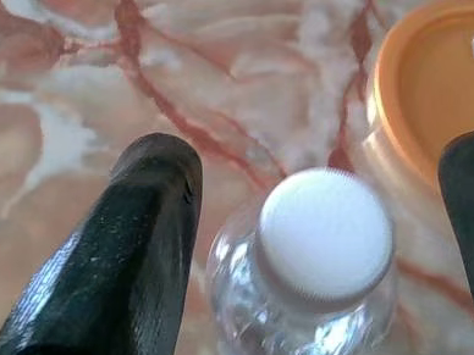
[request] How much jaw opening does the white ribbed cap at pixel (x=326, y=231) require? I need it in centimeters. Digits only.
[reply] 2.8
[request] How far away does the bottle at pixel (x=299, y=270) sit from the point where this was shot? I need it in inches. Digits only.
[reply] 4.1
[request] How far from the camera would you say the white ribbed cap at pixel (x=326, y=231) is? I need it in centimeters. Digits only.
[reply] 10.4
